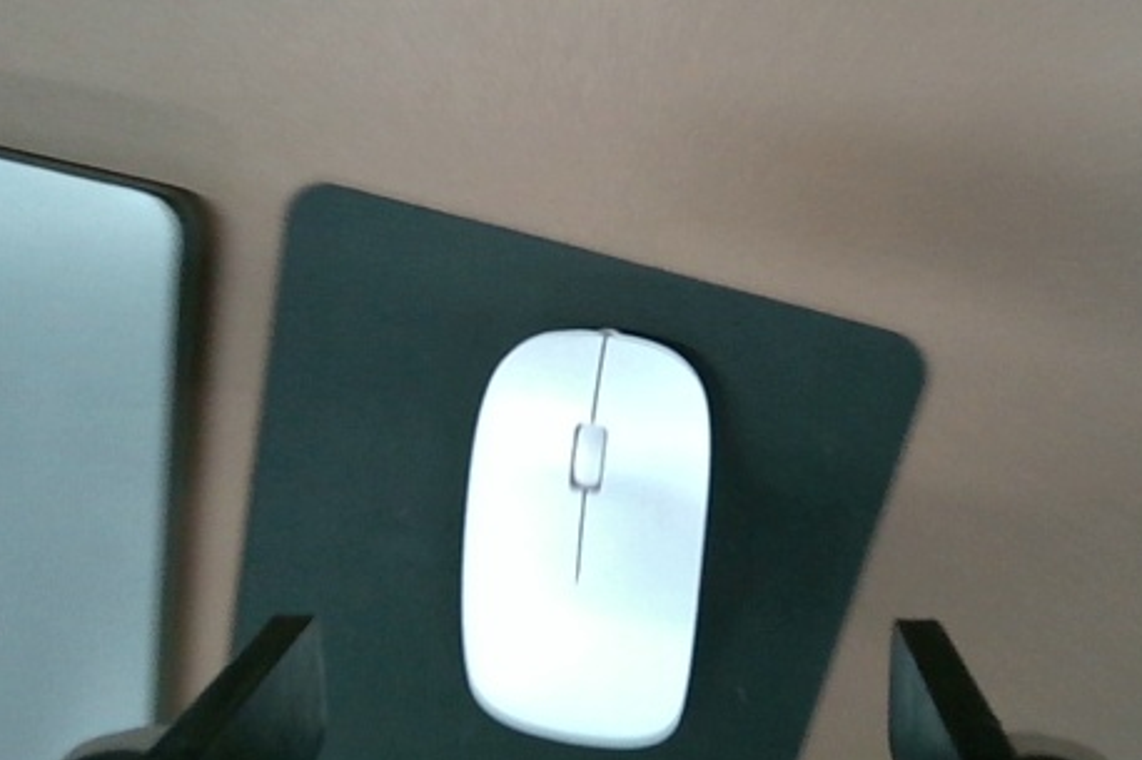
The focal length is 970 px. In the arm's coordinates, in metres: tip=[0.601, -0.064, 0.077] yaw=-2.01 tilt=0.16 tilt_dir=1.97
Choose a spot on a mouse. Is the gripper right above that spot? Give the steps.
Mouse: pixel (584, 534)
Where the gripper would land: (650, 519)
Gap right in the image ≈ -0.015 m
Gap up in the image ≈ -0.003 m
Image right, in the arm's axes = (cos(yaw), sin(yaw)) = (cos(-2.01), sin(-2.01)) = (-0.425, -0.905)
Image up, in the arm's axes = (-sin(yaw), cos(yaw)) = (0.905, -0.425)
Move = gap right · image right + gap up · image up = -0.015 · (-0.425, -0.905) + (-0.003) · (0.905, -0.425) = (0.004, 0.015) m
Target = tip + move = (0.601, -0.064) + (0.004, 0.015) = (0.605, -0.049) m
Length of the move = √(0.004² + 0.015²) = 0.016 m
Lined up (within 0.02 m)? 0.016 < 0.02, so yes
